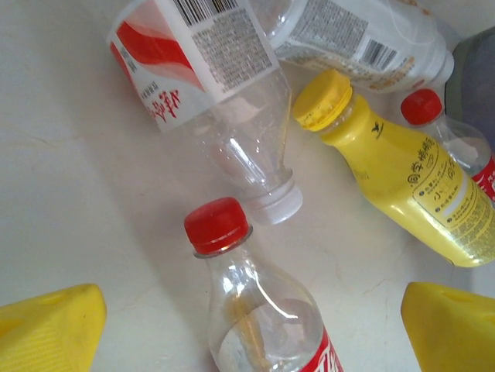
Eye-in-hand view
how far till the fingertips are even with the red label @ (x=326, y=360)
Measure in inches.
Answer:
about 1.2 in
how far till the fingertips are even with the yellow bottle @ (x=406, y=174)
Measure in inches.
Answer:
about 4.9 in
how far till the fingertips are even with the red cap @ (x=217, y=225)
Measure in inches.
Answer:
about 1.9 in
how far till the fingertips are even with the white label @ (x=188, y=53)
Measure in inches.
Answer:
about 2.4 in
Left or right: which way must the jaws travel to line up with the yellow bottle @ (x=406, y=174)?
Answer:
right
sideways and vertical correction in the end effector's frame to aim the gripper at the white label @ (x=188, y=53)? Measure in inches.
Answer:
1.0 in left; 2.6 in up
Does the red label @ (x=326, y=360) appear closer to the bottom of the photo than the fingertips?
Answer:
yes
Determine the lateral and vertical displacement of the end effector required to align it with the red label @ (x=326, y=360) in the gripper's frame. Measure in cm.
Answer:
3.8 cm right; 7.3 cm down
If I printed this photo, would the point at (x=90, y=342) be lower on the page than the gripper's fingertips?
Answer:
yes
